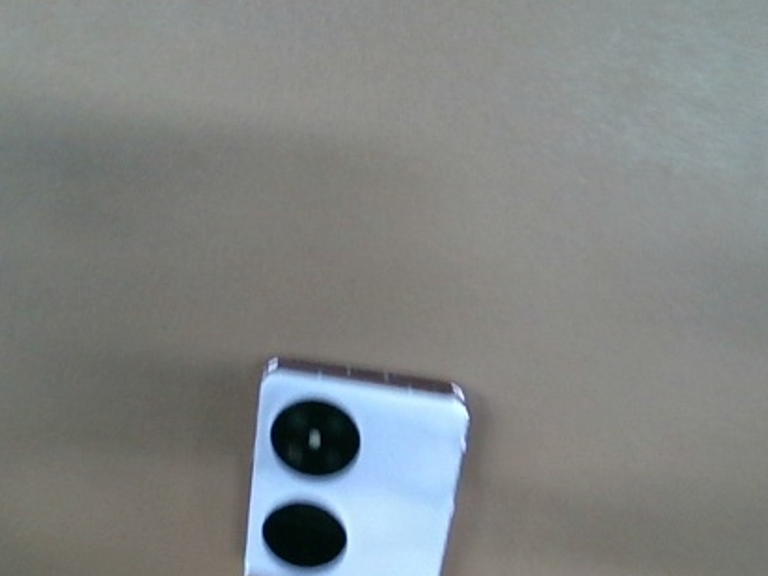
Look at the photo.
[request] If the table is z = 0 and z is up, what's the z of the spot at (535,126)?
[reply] It's 0.0 cm up.
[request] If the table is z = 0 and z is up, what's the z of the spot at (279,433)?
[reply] Its height is 1.7 cm.
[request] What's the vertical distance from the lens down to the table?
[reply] It's 24.5 cm up.
